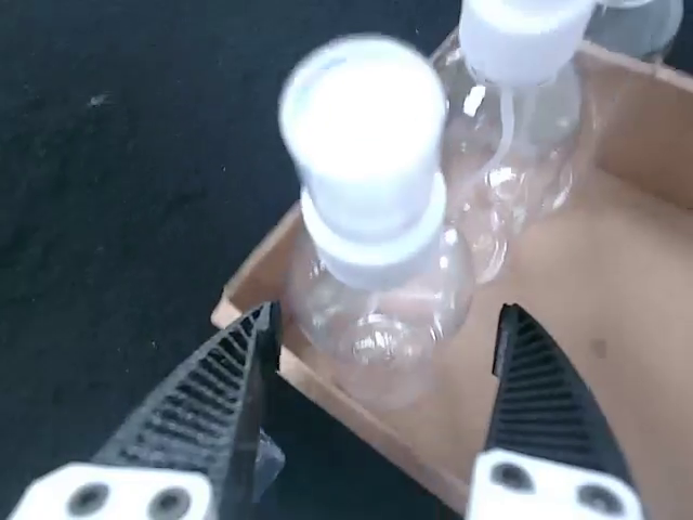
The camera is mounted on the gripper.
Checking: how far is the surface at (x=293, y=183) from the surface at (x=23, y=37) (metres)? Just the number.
0.197
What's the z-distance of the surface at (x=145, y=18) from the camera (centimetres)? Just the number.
27.5
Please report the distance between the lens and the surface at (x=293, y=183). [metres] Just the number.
0.221
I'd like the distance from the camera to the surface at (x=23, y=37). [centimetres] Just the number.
28.3
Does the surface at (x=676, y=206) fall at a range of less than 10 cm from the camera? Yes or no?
no
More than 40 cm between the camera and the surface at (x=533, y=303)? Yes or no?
no
